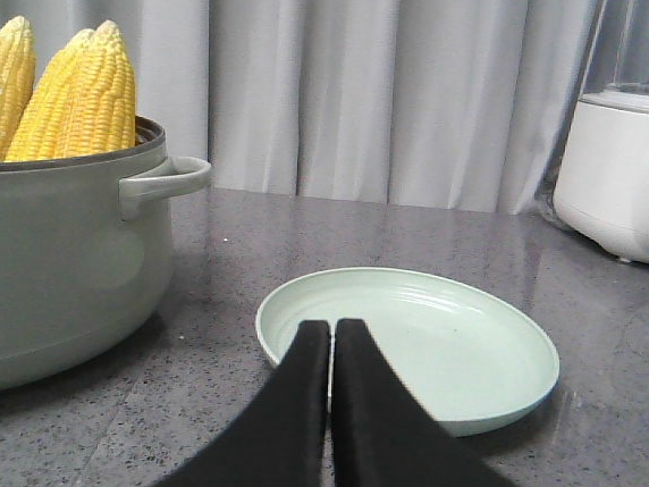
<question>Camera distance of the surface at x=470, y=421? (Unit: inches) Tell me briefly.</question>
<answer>In camera coordinates, the surface at x=470, y=421 has a depth of 11.6 in.</answer>
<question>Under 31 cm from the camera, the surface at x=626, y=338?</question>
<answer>no</answer>
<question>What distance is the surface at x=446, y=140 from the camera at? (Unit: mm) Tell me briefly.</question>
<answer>The z-distance from the camera to the surface at x=446, y=140 is 770 mm.</answer>
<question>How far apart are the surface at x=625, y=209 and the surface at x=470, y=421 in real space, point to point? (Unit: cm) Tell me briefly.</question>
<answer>Taking depth into account, the surface at x=625, y=209 and the surface at x=470, y=421 are 41.1 cm apart.</answer>
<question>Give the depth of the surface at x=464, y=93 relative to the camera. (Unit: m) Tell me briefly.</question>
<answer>Looking through the camera, the surface at x=464, y=93 is about 0.746 m away.</answer>
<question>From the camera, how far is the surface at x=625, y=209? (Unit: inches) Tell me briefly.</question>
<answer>Measured from the camera, the surface at x=625, y=209 is 23.5 in away.</answer>
